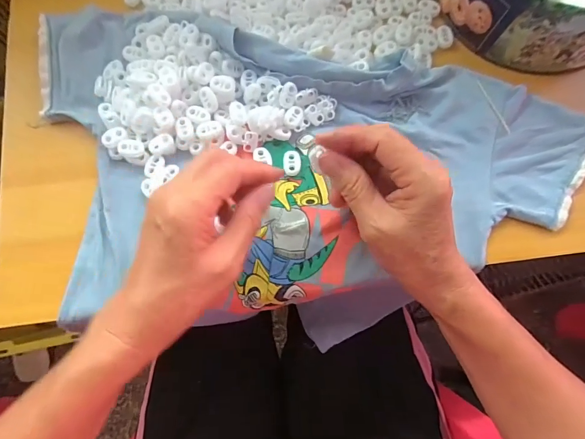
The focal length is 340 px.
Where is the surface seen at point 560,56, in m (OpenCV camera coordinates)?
(0.233, -0.142, 0.312)

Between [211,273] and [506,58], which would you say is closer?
[211,273]

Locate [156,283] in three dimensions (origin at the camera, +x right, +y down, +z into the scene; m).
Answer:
(-0.080, 0.037, 0.194)

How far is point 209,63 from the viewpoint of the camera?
30.4cm

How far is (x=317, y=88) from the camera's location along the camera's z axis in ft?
1.008

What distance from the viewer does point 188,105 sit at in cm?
30.4

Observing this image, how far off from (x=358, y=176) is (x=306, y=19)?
0.187 meters

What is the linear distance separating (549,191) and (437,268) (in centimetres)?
15.4

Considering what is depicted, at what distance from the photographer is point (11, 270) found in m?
0.285

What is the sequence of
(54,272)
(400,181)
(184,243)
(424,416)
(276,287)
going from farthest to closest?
(424,416) > (54,272) > (276,287) > (400,181) > (184,243)

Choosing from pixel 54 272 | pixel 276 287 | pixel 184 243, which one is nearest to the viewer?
pixel 184 243

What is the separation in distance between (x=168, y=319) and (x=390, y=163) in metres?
0.168

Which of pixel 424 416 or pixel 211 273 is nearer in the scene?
pixel 211 273

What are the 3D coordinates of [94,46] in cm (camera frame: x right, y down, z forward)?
(-19.0, -16.4, 31.4)

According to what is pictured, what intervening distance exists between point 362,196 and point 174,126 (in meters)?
0.177

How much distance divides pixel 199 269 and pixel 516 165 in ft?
0.934

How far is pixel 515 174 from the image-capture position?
12.13 inches

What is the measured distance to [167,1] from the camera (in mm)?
327

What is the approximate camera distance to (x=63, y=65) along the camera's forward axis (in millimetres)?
311

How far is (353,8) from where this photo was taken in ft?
1.116

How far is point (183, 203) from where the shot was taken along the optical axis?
194 millimetres

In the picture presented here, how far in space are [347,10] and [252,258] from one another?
260 millimetres

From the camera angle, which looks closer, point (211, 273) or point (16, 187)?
point (211, 273)
